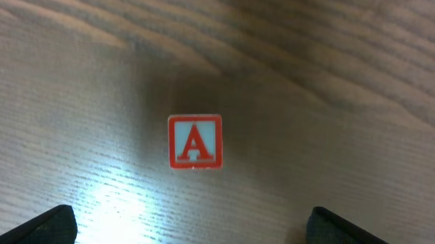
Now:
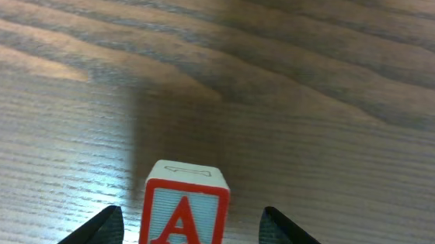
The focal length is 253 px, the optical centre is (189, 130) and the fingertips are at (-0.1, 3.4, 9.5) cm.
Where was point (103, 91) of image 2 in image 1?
[141, 59]
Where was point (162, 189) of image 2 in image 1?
[179, 122]
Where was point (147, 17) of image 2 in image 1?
[177, 12]
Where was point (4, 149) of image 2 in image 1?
[65, 90]
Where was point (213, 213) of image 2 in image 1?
[212, 133]
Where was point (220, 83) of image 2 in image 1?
[221, 63]
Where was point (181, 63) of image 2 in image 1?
[196, 47]
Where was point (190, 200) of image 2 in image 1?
[198, 126]
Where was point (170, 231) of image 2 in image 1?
[188, 148]
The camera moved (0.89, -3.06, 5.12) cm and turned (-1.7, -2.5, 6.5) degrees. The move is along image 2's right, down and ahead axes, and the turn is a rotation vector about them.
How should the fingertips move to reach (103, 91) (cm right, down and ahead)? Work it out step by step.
Match in image 1: (141, 59)
Lens distortion: small
With the camera's turn undone = (141, 59) rotated by (1.7, 2.5, -6.5) degrees = (144, 57)
Disparity in x = 144 - 103 = 41 px
Pixels from centre = 144 - 189 = -45 px
Depth = (focal length · move right - pixels from centre · move ahead) / disparity = (253 · 0.89 - (-45) · 5.12) / 41 = (225.17 - (-230.4)) / 41 = 455.57 / 41 = 11.1 cm
Right of the camera = (x - centre x) · depth / focal length = (103 - 189) · 11.1 / 253 = -3.8 cm
Down from the camera = (y - centre y) · depth / focal length = (91 - 130) · 11.1 / 253 = -1.7 cm
Offset = (right, down, depth) - fingertips = (-3.8, -1.7, 11.1) - (-0.1, 3.4, 9.5) = (-3.7, -5.1, 1.6) cm
Is that point where the fingertips would close? no
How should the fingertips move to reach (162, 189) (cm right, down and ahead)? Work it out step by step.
Match in image 1: (179, 122)
Lens distortion: small
With the camera's turn undone = (179, 122) rotated by (1.7, 2.5, -6.5) degrees = (189, 115)
Disparity in y = 115 - 189 = -74 px
Pixels from centre = 115 - 130 = -15 px
Depth = (focal length · move down - pixels from centre · move ahead) / disparity = (253 · (-3.06) - (-15) · 5.12) / (-74) = (-774.18 - (-76.8)) / (-74) = -697.38 / (-74) = 9.4 cm
Right of the camera = (x - centre x) · depth / focal length = (162 - 189) · 9.4 / 253 = -1.0 cm
Down from the camera = (y - centre y) · depth / focal length = (189 - 130) · 9.4 / 253 = 2.2 cm
Offset = (right, down, depth) - fingertips = (-1.0, 2.2, 9.4) - (-0.1, 3.4, 9.5) = (-0.9, -1.2, -0.1) cm
Is that point where the fingertips would close? maybe
